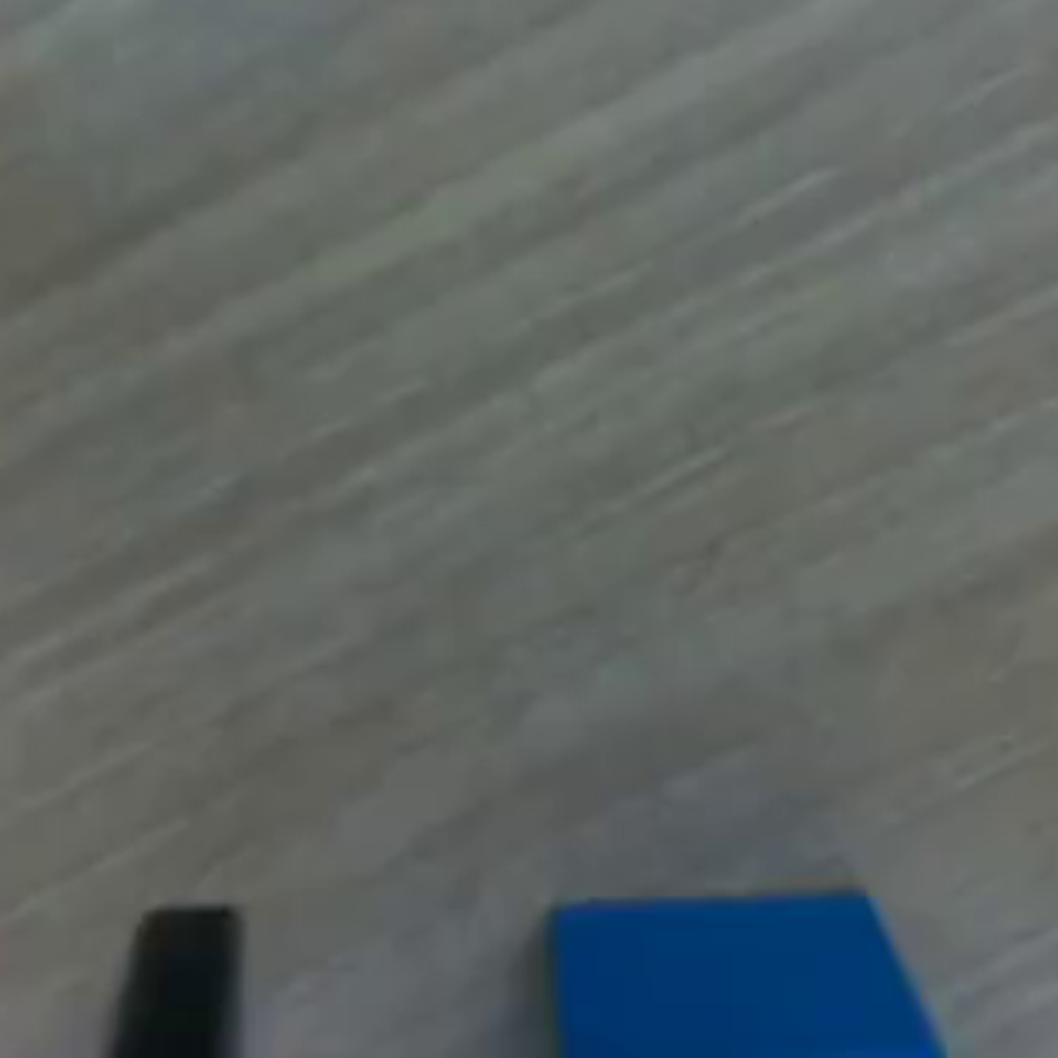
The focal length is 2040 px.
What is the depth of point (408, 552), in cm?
16.0
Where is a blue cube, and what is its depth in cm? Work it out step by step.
Position in the image: (780, 975)
Edge pixels: (555, 975), (905, 975)
Size in pixels = 905 − 555 = 350 px
Real size ≈ 2.5 cm
Distance = focal length × real size ÷ size in pixels = 2040 × 2.5 ÷ 350 = 14.6 cm
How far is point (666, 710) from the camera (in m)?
0.161
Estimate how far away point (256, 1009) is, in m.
0.165
